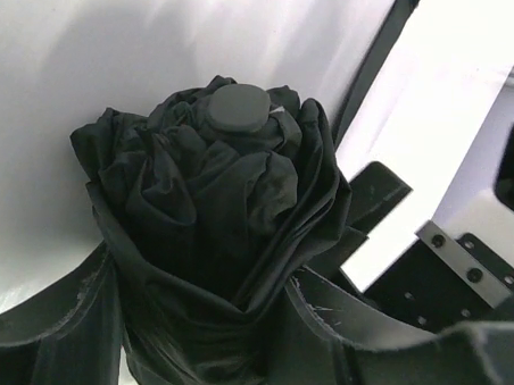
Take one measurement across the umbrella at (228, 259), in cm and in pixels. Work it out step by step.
True size ≈ 5.9 cm
Edges: (118, 287), (342, 231)
Apparent size = √((342 − 118)² + (287 − 231)²) = 231 px
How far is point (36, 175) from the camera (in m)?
0.119
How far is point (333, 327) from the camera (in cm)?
7.4
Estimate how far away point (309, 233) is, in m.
0.108
